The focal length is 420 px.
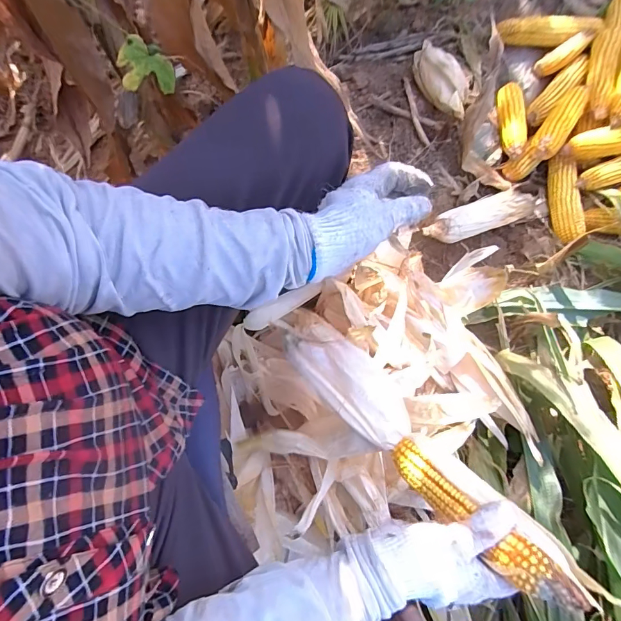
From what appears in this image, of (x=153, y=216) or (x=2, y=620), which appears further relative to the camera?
(x=153, y=216)

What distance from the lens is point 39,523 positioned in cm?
21.5

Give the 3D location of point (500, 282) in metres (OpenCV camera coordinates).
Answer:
(0.323, -0.047, 0.720)

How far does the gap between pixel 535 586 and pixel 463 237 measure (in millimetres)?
633

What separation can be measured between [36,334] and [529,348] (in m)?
0.819

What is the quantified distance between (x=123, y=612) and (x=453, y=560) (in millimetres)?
259

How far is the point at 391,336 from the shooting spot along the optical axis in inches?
27.64

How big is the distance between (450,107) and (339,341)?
1.822 feet

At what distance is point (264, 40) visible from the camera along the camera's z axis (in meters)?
0.700

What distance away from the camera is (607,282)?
801 mm

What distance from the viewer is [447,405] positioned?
55.0cm

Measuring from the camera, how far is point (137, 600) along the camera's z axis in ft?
0.880

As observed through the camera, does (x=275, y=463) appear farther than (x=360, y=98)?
No

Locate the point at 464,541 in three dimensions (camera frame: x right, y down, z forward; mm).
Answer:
(132, 197, 361)

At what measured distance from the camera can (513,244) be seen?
2.915 ft

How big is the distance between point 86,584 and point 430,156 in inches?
35.22

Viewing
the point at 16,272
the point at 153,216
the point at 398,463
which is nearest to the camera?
the point at 16,272

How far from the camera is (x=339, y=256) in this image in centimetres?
38.5

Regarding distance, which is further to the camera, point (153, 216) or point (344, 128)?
point (344, 128)

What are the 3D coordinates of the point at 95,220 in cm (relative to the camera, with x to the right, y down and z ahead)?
(-16.5, -6.9, 32.0)

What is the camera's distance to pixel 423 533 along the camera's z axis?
0.372 metres

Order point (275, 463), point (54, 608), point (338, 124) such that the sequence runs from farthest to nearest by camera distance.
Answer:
point (275, 463), point (338, 124), point (54, 608)

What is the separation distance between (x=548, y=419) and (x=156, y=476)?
25.48 inches
